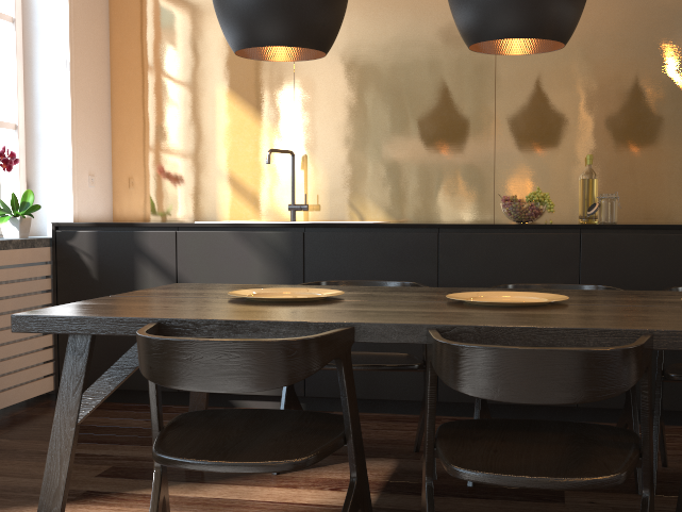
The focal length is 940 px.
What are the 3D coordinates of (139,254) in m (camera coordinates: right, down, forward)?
(-0.97, 0.00, 4.57)

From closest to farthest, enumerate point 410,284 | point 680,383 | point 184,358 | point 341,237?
point 184,358
point 410,284
point 680,383
point 341,237

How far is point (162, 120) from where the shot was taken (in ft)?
17.3

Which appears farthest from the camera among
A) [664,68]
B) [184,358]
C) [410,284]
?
[664,68]

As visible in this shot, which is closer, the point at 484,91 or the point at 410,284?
the point at 410,284

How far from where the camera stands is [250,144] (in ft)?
16.9

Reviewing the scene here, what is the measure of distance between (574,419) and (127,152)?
2.83 m

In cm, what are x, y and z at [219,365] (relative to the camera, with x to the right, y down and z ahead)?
(-26, 23, 202)

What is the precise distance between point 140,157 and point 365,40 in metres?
1.41

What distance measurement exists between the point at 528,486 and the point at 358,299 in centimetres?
101

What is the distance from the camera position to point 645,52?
4.69 m

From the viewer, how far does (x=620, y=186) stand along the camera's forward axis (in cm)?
474

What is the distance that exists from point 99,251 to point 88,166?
67cm

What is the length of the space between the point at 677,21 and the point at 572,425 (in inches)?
119

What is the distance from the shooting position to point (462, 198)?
4.92 metres

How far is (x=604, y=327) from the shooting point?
2.13m

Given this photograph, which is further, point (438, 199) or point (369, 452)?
point (438, 199)

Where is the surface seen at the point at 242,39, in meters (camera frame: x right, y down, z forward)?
(-0.28, -0.62, 2.73)

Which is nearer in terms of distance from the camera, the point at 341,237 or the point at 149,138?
the point at 341,237

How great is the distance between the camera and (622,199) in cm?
474

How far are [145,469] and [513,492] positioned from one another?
1.33m

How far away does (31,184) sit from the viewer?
4.93m

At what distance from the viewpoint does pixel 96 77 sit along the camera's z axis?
516 centimetres
